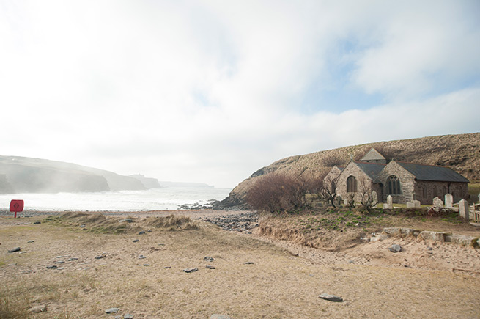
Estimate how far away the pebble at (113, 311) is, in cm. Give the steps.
Edge pixels: (104, 311), (119, 309)
Real span: about 32.8 cm
Apparent span = sqrt((119 - 104)^2 + (311 - 309)^2) = 15 px
Focal length: about 240 px
Depth = focal length * real span / apparent span = 240 * 32.8 / 15 = 524.8 cm
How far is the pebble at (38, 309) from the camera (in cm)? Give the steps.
Edge pixels: (28, 311), (47, 307)
Real span: about 40.0 cm
Apparent span = sqrt((47 - 28)^2 + (311 - 307)^2) = 19 px
Depth = focal length * real span / apparent span = 240 * 40.0 / 19 = 505.3 cm
